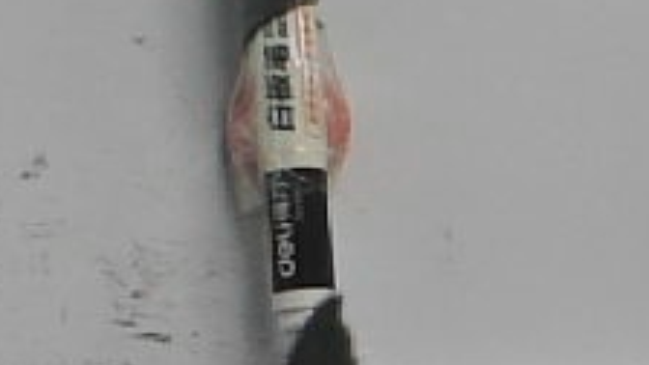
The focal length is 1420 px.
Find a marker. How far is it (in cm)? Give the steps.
Pixel: (291, 120)
Endpoints: (236, 88), (340, 88)
Size in pixels = 340 - 236 = 104 px
Actual size ≈ 2.5 cm
Depth = focal length * actual size / size in pixels = 1420 * 2.5 / 104 = 34.1 cm
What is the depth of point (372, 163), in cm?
35.0
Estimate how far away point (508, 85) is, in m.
0.356
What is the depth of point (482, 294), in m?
0.344
